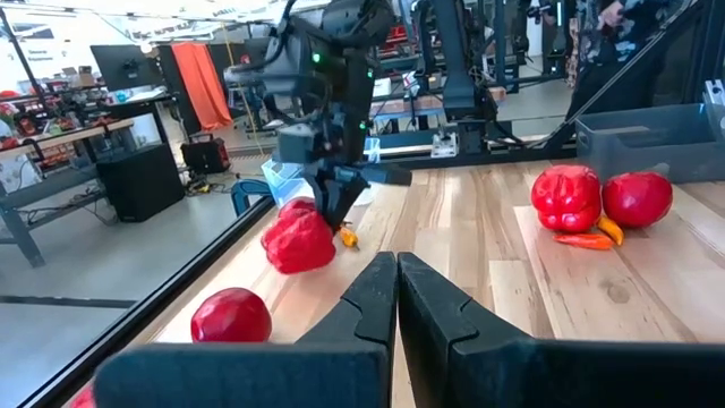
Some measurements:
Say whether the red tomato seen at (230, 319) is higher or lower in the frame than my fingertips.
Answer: The red tomato seen at (230, 319) is lower in the frame.
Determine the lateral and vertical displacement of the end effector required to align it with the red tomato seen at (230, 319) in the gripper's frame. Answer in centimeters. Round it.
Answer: Aligning the claw with the red tomato seen at (230, 319) in gripper coordinates takes 12 cm left and 14 cm down.
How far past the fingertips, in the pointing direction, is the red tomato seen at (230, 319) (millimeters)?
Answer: Estimated 157 mm.
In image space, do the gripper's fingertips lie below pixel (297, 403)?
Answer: No.
